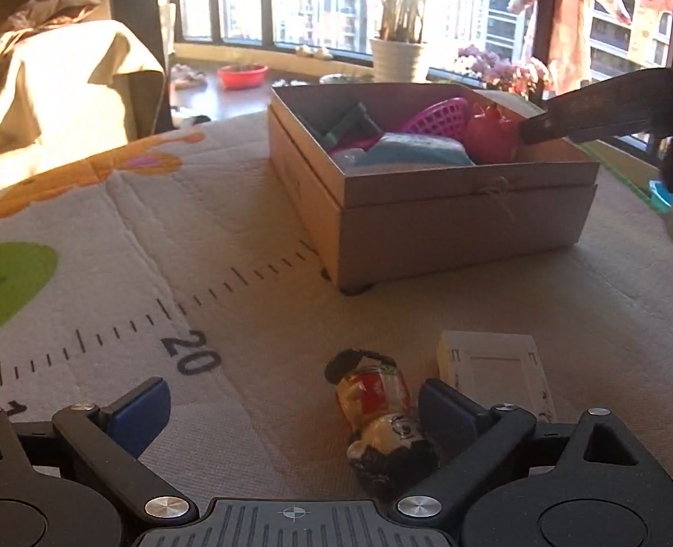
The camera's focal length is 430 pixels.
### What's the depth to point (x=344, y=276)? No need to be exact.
0.24 metres.

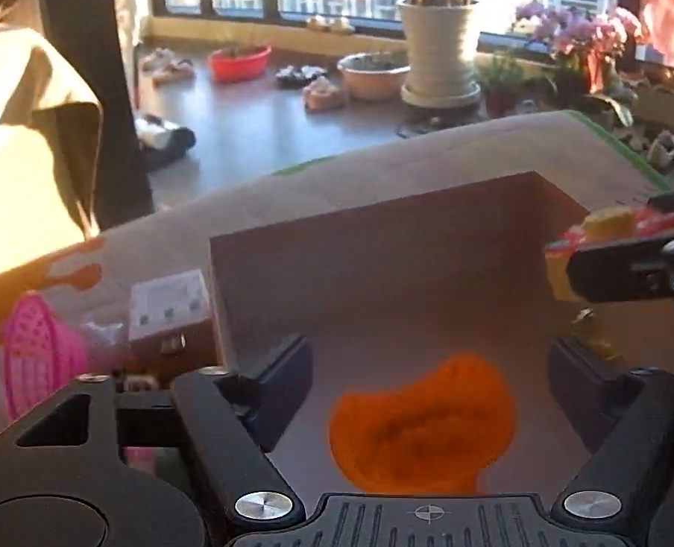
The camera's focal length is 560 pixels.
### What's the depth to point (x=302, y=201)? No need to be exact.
0.43 metres.

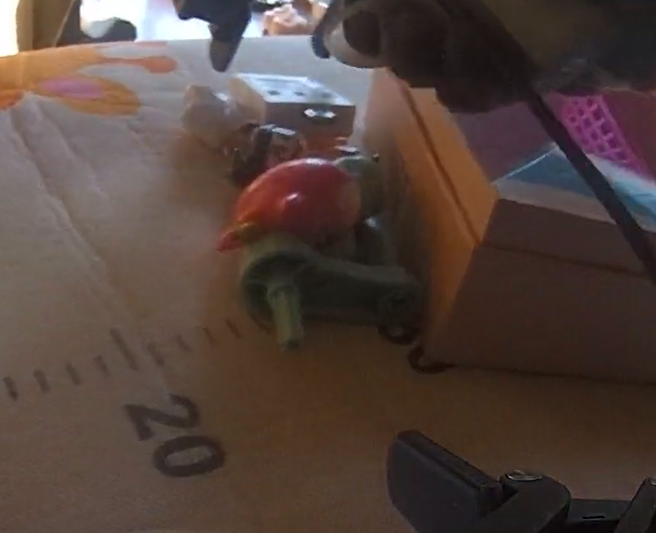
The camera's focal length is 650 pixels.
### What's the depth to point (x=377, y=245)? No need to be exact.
0.25 metres.

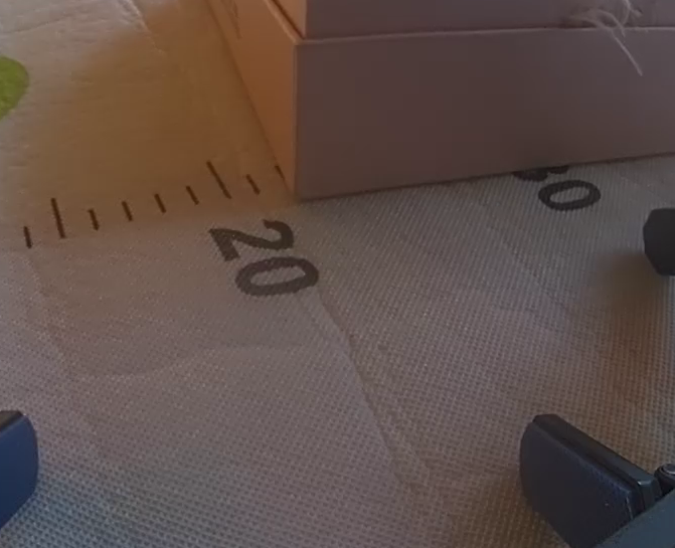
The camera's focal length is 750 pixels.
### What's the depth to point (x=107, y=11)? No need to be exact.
0.32 metres.

